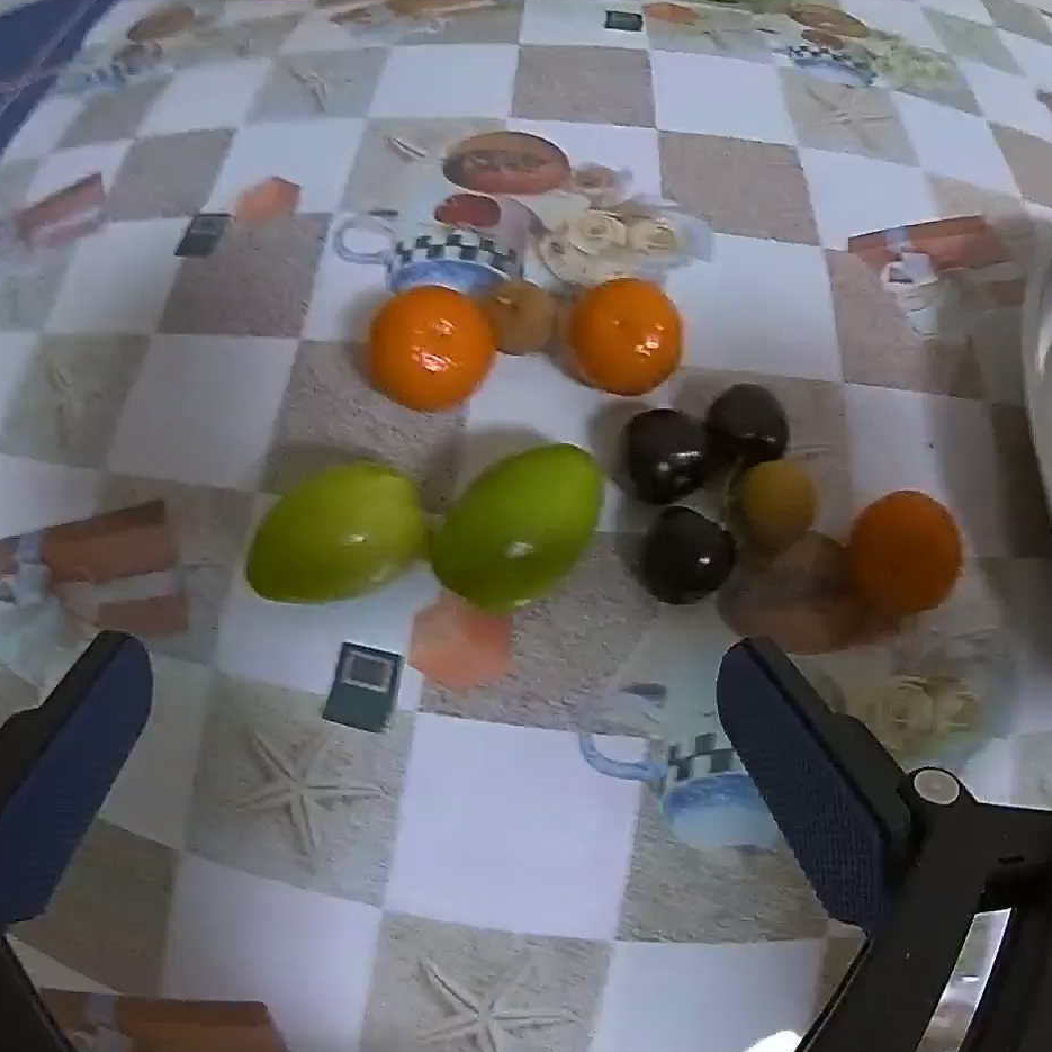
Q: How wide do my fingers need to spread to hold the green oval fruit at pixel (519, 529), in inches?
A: Just about 1.3 inches.
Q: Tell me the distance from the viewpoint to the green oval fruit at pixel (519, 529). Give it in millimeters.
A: Somewhere near 175 millimeters.
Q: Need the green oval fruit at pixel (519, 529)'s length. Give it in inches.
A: It comes to about 2.0 inches.
